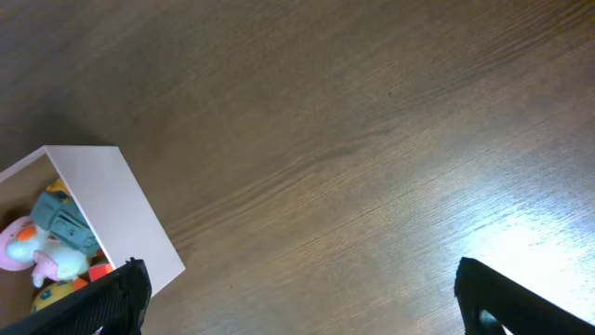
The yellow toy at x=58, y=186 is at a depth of 34 cm.
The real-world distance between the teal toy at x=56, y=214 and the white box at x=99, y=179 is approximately 6 cm.
